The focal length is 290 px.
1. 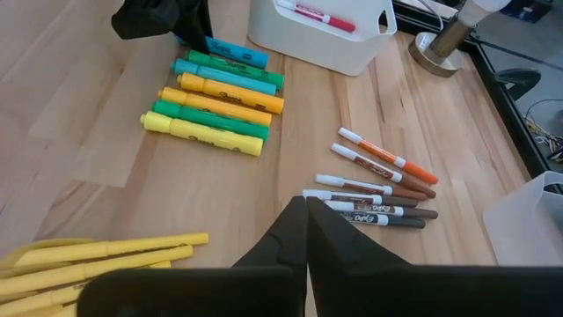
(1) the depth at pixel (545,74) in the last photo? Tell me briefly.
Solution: 2759 mm from the camera.
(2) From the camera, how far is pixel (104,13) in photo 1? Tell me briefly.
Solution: 350 mm or so.
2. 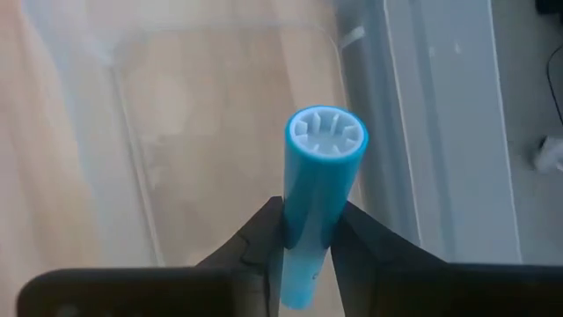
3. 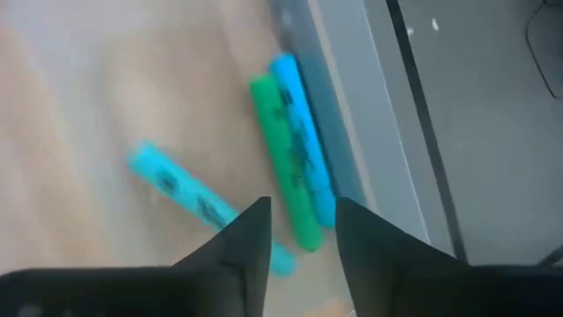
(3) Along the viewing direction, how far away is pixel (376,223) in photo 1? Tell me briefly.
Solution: Roughly 295 mm.
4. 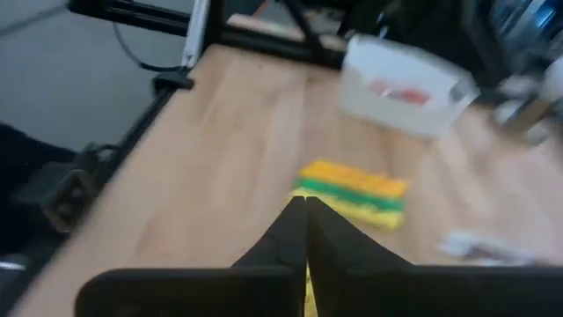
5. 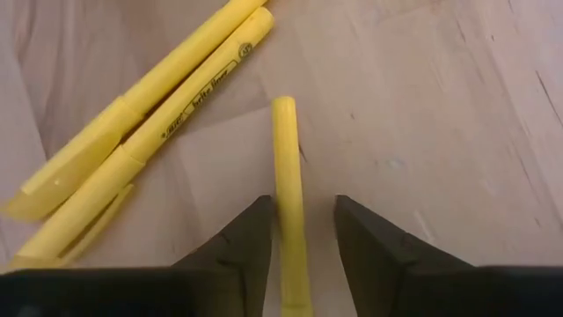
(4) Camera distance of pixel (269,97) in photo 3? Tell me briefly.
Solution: I'd say 180 mm.
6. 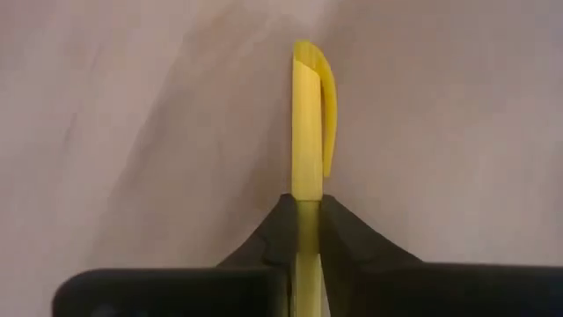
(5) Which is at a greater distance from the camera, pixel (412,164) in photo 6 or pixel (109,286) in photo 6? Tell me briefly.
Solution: That would be pixel (412,164) in photo 6.
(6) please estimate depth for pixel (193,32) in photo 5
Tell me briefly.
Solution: It's roughly 107 mm from the lens.
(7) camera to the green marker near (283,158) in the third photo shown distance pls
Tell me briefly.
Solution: The camera is 183 mm from the green marker near (283,158) in the third photo shown.
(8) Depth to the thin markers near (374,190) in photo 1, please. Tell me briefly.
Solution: Looks like 314 mm.
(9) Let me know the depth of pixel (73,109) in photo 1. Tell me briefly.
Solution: Approximately 272 mm.
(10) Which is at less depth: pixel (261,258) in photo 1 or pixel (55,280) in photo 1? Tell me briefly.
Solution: Looks like pixel (261,258) in photo 1.
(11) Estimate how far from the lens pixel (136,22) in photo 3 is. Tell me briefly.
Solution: It's roughly 173 mm from the lens.
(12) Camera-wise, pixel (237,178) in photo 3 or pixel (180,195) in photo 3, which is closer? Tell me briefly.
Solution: It's pixel (180,195) in photo 3.
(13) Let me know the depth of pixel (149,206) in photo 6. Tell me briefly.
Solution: It's about 106 mm away.
